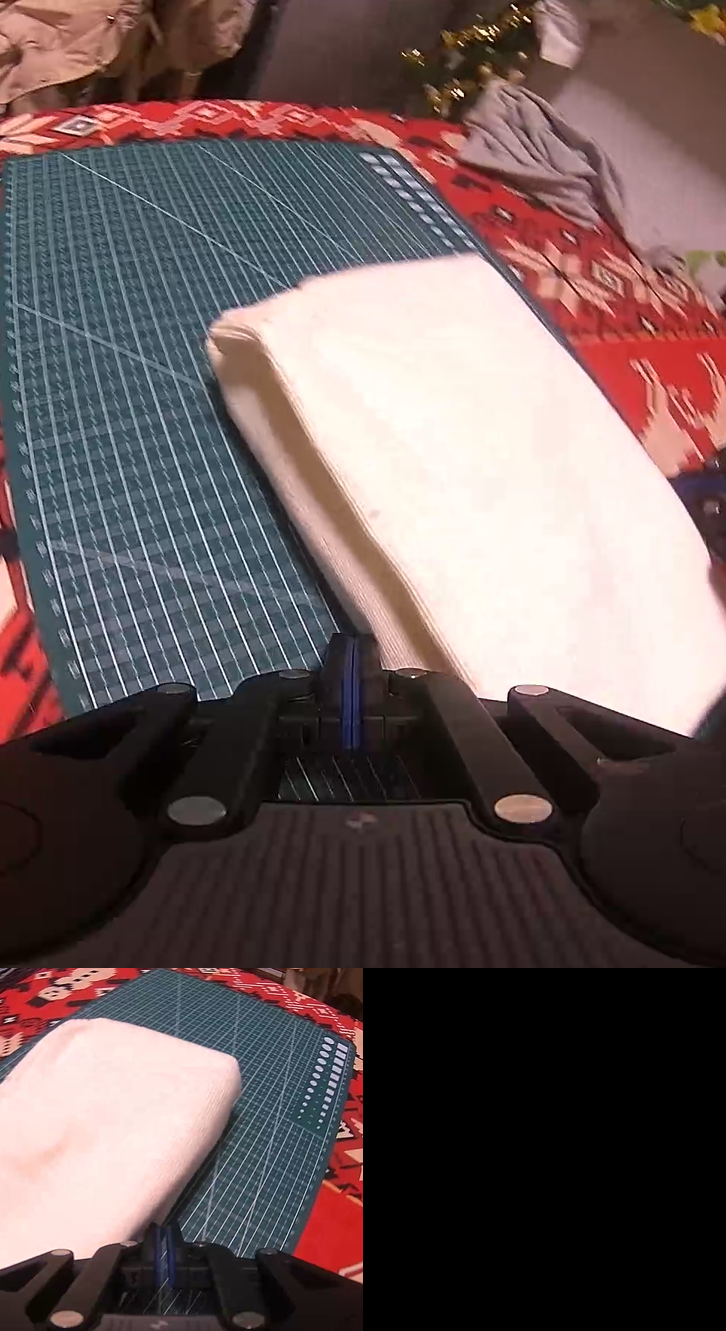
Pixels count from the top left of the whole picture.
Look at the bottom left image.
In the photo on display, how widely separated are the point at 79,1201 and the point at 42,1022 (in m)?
0.272

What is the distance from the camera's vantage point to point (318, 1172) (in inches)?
8.69

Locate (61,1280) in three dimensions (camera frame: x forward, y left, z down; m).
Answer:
(0.071, 0.031, 0.034)

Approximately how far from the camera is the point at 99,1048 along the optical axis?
7.84 inches

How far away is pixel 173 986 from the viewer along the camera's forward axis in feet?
1.226

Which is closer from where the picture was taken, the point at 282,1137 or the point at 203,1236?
the point at 203,1236

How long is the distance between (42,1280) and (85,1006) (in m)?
0.341

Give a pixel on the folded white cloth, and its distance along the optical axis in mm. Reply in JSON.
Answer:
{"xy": [87, 1131], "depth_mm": 163}

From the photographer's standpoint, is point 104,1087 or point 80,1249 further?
point 104,1087

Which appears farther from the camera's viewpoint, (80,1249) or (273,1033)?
(273,1033)

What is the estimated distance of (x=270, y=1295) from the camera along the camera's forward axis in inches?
2.75

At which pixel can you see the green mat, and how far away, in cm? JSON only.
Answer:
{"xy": [275, 1131], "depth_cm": 24.1}

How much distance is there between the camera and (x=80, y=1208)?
0.125 metres

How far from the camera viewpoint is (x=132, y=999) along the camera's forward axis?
1.123 feet

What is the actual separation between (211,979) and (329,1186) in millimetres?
342

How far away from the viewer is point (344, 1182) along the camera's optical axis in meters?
0.221

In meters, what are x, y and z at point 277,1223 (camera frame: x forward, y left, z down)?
(0.195, -0.064, 0.049)

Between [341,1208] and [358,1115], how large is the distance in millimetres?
111

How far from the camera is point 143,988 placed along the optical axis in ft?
1.194
